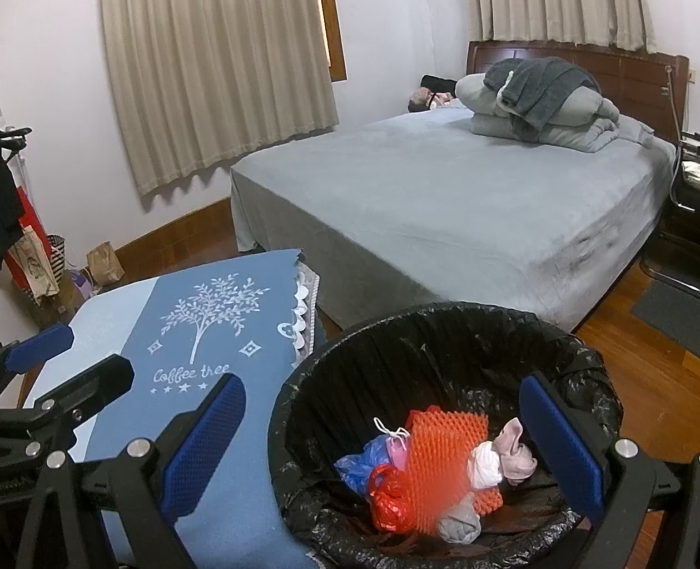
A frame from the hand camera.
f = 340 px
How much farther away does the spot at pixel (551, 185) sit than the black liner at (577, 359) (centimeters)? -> 54.2 cm
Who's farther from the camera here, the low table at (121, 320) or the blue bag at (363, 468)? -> the low table
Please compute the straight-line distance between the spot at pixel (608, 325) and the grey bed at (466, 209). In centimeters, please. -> 69.1 cm
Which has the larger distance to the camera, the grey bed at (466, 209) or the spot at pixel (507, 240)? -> the grey bed at (466, 209)
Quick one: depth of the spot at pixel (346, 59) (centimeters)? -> 228.0 cm
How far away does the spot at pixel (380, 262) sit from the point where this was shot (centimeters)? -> 72.8 cm
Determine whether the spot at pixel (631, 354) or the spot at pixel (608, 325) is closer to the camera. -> the spot at pixel (631, 354)
